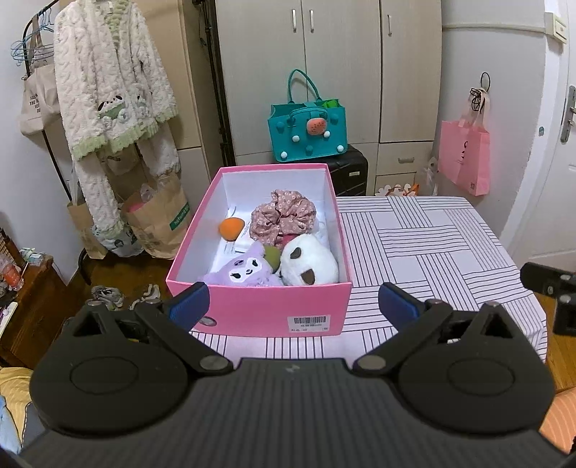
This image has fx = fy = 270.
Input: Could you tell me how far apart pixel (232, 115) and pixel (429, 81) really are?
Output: 97.0 cm
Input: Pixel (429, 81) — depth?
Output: 106.9 cm
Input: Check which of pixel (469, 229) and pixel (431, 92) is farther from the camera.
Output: pixel (431, 92)
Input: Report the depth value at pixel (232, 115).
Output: 108.4 cm
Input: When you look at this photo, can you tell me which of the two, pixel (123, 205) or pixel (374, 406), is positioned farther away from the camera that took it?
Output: pixel (123, 205)
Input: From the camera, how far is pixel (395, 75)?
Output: 104.8 cm
